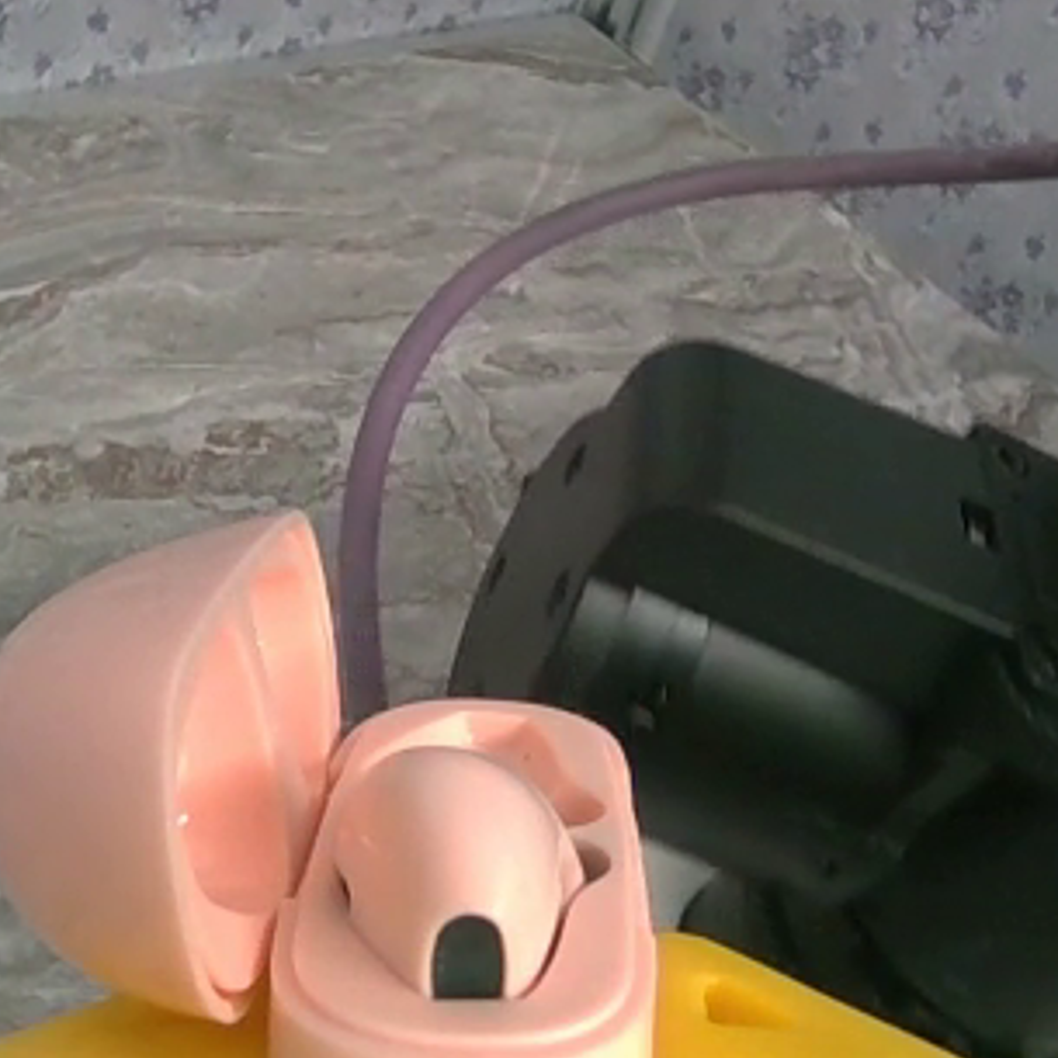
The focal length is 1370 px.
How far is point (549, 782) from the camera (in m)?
0.078
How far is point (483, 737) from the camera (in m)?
0.080
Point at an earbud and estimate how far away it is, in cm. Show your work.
Pixel: (459, 862)
Opposite edges: (457, 751), (457, 1000)
Span in the image = 1000 - 751 = 249 px
Physical span ≈ 1.3 cm
Depth = focal length * physical span / span in the image = 1370 * 1.3 / 249 = 7.2 cm
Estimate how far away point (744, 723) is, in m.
0.169
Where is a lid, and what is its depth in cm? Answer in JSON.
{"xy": [157, 716], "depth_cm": 6.4}
